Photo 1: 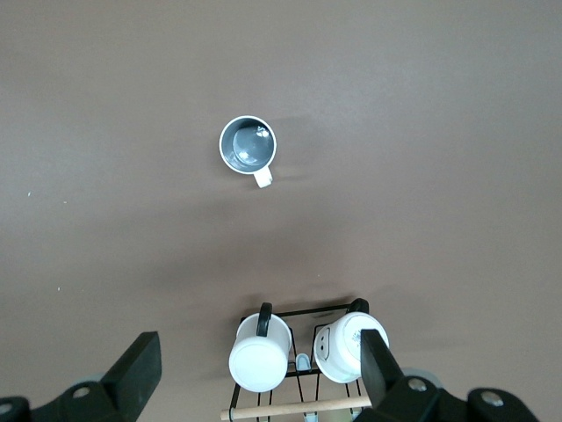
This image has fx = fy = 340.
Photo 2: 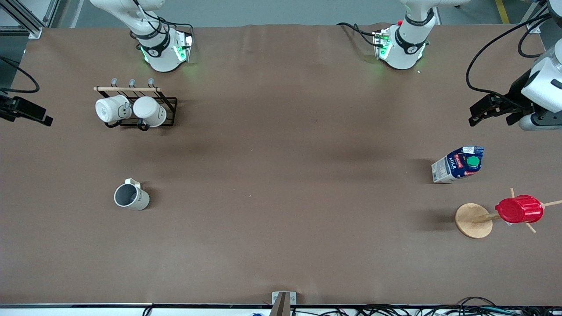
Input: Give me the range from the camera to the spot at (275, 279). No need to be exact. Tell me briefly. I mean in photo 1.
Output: Estimated at 62 cm.
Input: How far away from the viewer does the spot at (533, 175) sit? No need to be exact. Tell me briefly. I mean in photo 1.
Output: The camera is 57 cm from the spot at (533, 175).
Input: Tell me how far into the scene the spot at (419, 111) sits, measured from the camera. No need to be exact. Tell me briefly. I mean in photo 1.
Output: Estimated at 55 cm.
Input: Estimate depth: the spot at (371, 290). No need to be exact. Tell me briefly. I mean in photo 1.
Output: I'd estimate 62 cm.
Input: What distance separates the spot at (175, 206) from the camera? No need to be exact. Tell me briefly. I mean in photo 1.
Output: It's roughly 60 cm from the lens.
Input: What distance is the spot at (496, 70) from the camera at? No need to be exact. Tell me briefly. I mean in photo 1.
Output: That's 54 cm.
